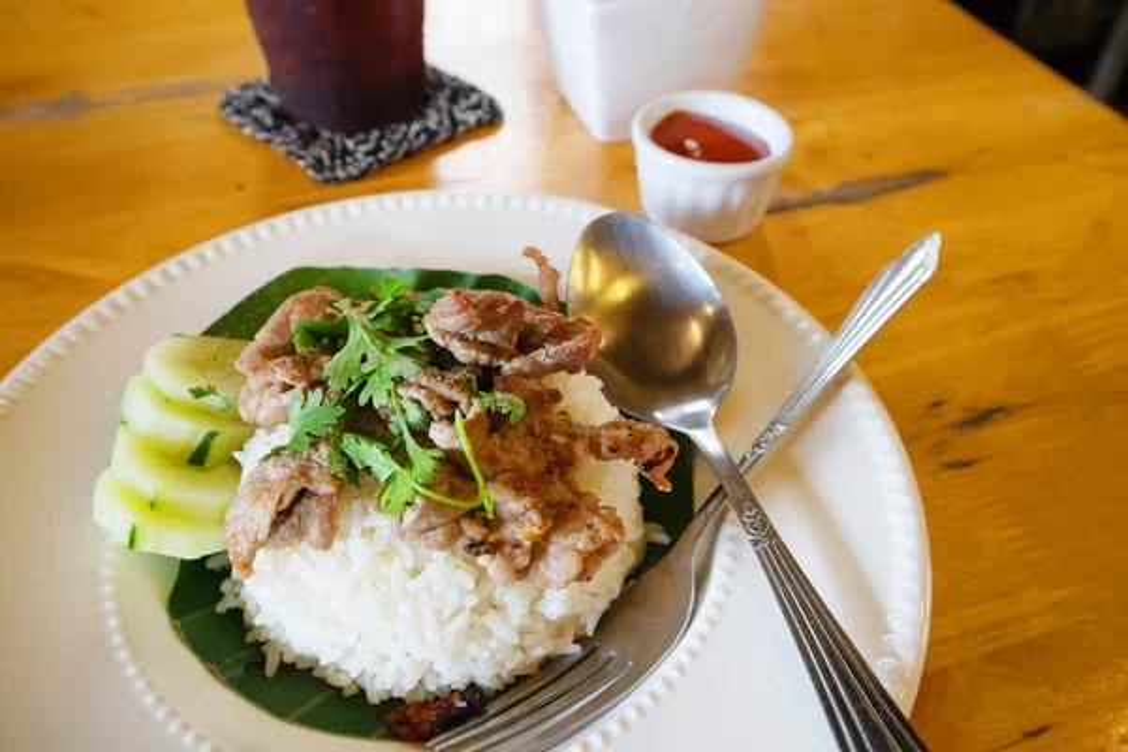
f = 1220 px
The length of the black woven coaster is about 114 millimeters.
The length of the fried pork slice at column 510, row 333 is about 48 millimeters.
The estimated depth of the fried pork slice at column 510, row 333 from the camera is 345 millimeters.
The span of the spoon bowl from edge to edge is 48 millimeters.
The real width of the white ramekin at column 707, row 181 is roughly 59 millimeters.
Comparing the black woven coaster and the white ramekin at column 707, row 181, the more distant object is the black woven coaster.
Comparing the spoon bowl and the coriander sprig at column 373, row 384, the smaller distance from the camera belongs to the coriander sprig.
